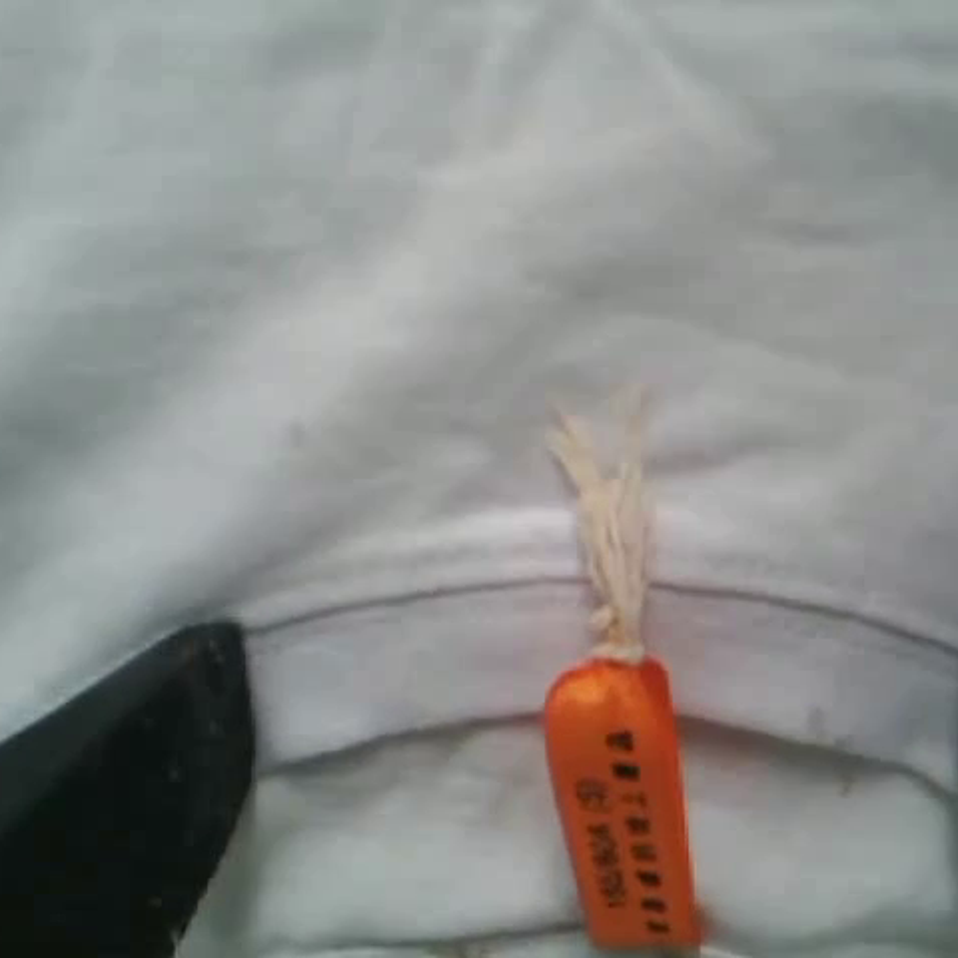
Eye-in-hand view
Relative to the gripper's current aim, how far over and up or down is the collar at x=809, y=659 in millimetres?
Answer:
24mm to the right and 3mm up in the tool frame.
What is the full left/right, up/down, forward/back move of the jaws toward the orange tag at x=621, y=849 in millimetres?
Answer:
Move the gripper 0mm to the right, 12mm down and 11mm back.
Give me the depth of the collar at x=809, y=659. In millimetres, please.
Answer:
About 122mm.
